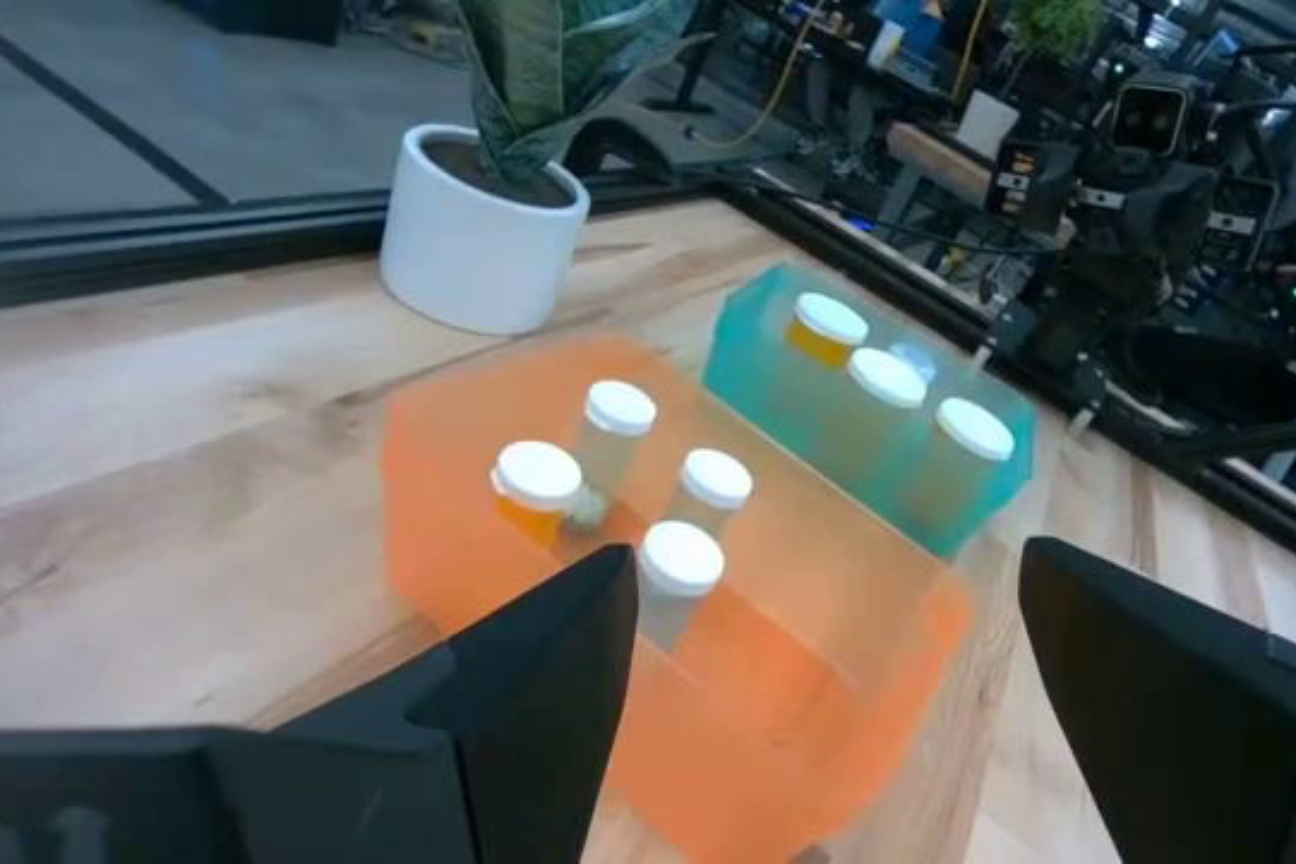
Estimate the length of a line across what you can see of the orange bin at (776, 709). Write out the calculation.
Real size ≈ 18.5 cm
Edges: (394, 401), (896, 769)
Size in the image = sqrt((896 - 394)^2 + (769 - 401)^2) = 622 px
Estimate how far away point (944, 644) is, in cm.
27.2
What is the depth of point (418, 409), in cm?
24.3
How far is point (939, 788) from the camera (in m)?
0.300
